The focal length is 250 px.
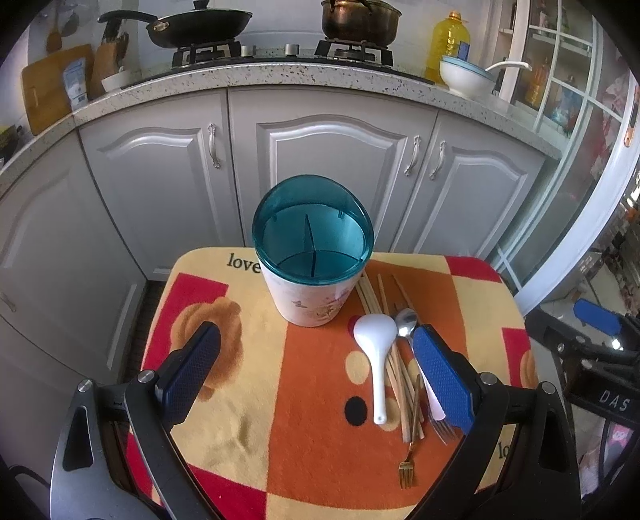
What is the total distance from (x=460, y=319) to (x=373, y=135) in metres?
0.400

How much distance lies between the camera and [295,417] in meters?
0.229

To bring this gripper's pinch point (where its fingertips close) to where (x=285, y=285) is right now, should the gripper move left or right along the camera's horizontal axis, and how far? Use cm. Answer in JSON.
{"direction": "left", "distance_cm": 2.8}

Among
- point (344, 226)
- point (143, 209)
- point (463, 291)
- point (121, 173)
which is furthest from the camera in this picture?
point (143, 209)

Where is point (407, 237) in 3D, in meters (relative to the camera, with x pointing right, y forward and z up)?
(0.279, 0.719, 0.073)

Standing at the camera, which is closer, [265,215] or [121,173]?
[265,215]

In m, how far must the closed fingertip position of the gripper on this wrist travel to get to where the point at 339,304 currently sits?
0.140

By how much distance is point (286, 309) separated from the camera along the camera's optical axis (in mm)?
272

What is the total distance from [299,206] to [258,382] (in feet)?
0.681

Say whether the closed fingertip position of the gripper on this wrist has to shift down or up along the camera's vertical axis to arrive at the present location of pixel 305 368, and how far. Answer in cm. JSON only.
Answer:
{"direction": "down", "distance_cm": 9.0}

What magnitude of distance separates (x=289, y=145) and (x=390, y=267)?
1.079 ft

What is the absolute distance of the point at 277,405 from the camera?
0.236 meters

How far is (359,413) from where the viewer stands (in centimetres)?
23.6

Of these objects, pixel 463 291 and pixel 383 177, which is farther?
pixel 383 177

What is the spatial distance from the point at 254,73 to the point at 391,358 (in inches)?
19.85

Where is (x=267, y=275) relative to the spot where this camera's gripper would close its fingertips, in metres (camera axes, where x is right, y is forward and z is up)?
(-0.047, 0.102, 0.022)

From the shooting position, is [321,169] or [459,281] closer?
[459,281]

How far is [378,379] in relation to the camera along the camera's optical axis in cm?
25.8

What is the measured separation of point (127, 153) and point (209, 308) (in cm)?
47.9

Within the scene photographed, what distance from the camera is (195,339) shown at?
0.091 meters

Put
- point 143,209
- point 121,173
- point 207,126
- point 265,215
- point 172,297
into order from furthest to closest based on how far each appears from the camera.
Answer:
point 143,209 > point 121,173 > point 207,126 > point 172,297 > point 265,215

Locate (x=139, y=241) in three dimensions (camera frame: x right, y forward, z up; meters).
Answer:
(-0.587, 0.662, 0.068)

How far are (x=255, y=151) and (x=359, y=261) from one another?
1.298 feet

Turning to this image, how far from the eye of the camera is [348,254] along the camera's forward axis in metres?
0.266

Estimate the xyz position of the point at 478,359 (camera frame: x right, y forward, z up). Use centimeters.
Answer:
(23.4, 28.0, -14.1)

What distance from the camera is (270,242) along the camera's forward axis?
0.247 metres

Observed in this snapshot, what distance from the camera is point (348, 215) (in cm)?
27.2
